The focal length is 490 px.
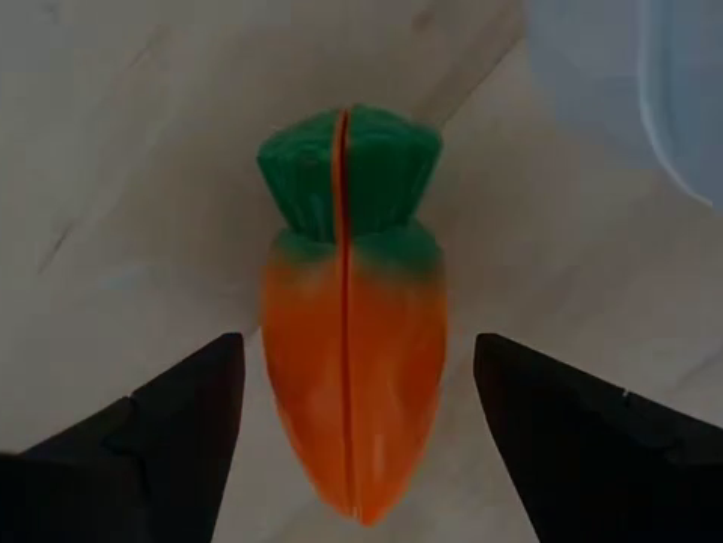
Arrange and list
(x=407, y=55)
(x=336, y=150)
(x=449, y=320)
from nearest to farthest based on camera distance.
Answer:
(x=336, y=150), (x=407, y=55), (x=449, y=320)

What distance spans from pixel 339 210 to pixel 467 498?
11.1 centimetres

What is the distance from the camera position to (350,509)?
101mm

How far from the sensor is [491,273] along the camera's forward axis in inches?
4.98

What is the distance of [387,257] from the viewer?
0.288 feet

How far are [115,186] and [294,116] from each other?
45 mm

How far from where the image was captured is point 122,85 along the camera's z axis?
10.2cm

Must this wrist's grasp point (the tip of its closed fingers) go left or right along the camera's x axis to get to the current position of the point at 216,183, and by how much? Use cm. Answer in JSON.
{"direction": "left", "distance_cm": 3.4}

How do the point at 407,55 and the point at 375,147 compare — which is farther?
the point at 407,55

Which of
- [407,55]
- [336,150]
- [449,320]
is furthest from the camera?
[449,320]

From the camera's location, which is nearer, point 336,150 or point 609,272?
point 336,150

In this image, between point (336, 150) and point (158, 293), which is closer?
point (336, 150)

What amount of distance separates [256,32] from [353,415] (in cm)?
8.1

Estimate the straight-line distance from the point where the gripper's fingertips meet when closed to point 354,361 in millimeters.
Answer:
23

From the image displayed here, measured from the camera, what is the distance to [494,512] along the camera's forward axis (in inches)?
6.11

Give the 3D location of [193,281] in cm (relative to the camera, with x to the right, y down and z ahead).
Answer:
(-4.2, 0.2, 11.9)

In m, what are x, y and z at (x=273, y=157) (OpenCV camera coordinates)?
(-0.016, -0.020, 0.086)

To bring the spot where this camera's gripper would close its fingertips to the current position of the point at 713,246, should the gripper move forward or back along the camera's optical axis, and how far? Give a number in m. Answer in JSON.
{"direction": "forward", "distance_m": 0.021}

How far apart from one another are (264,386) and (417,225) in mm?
66

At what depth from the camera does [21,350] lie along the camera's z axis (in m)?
0.120

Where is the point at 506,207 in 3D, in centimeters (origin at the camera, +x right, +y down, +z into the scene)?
(3.5, -1.5, 12.1)

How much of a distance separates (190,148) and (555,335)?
104 millimetres

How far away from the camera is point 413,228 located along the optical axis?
3.65 inches

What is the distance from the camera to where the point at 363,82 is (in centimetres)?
10.8

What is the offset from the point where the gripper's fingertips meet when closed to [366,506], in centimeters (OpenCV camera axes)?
(0.1, 2.8, -1.0)

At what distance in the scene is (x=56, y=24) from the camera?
0.096 meters

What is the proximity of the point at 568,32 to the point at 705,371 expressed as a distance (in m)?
0.101
